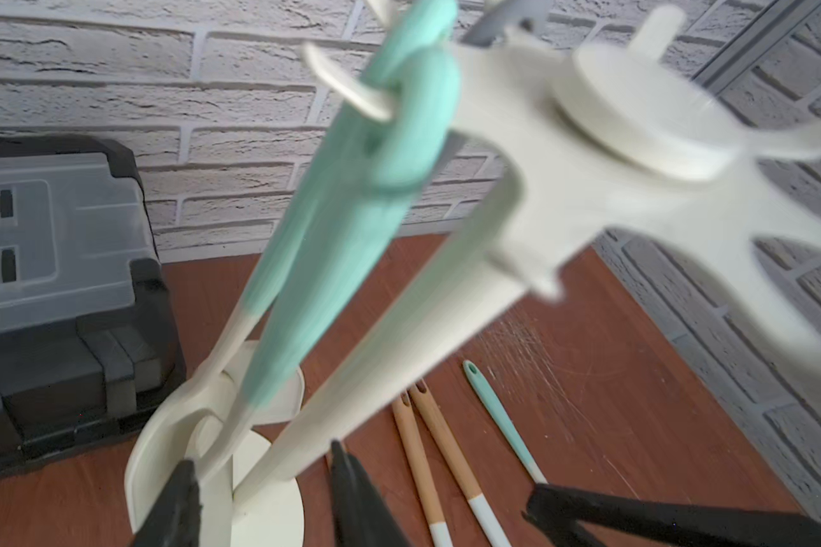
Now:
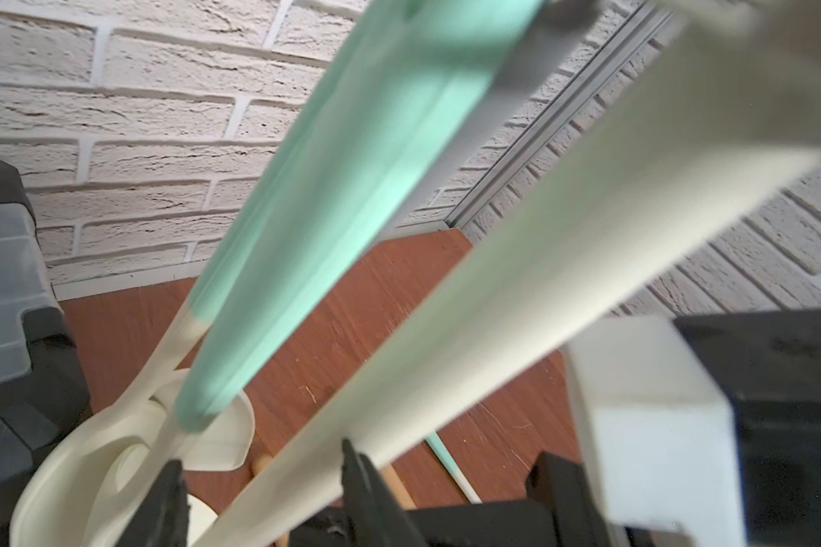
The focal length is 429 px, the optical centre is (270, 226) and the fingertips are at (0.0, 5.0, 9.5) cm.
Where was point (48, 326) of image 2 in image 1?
[148, 272]
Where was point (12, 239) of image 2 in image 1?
[126, 205]
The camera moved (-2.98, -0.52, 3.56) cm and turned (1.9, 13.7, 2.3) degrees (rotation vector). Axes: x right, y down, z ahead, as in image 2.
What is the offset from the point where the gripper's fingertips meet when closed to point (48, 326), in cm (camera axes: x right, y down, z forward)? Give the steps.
In image 1: (148, 272)
Lens distortion: small, but non-square pixels can throw off triangulation
Depth ≈ 22.2 cm
Right of the camera ≈ -11.5 cm
Down from the camera ≈ 4.8 cm
Offset = (right, down, depth) - fingertips = (-11.5, 4.8, 22.2) - (0.0, 5.0, 9.5) = (-11.5, -0.2, 12.7) cm
Between the fingers? no
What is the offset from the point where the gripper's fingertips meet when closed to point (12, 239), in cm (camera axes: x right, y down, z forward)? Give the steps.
In image 1: (126, 205)
Lens distortion: small
Without the rotation = (126, 205) rotated by (-1.9, -13.7, -2.3) degrees = (-1, 226)
Shift in x = -1 - 12 = -13 px
Pixels from centre = -1 - 270 = -271 px
Depth = (focal length × move right - pixels from centre × move ahead) / shift = (429 × (-2.98) - (-271) × 3.56) / (-13) = (-1278.42 - (-964.76)) / (-13) = -313.66 / (-13) = 24.1 cm
Right of the camera = (x - centre x) × depth / focal length = (12 - 270) × 24.1 / 429 = -14.5 cm
Down from the camera = (y - centre y) × depth / focal length = (239 - 226) × 24.1 / 429 = 0.7 cm
Offset = (right, down, depth) - fingertips = (-14.5, 0.7, 24.1) - (0.0, 5.0, 9.5) = (-14.5, -4.3, 14.6) cm
Between the fingers? no
